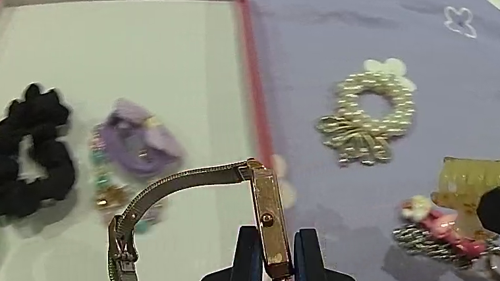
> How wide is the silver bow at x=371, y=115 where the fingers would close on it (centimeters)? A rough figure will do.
Probably around 6 centimeters.
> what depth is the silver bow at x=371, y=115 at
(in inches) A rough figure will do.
Roughly 11 inches from the viewpoint.
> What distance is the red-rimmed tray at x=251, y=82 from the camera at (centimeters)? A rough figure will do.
Somewhere near 25 centimeters.
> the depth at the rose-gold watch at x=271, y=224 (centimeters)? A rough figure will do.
Around 12 centimeters.
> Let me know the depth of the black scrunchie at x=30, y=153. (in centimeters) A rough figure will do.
Somewhere near 20 centimeters.
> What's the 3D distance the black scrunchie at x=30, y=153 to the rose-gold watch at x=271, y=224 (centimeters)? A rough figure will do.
Approximately 17 centimeters.
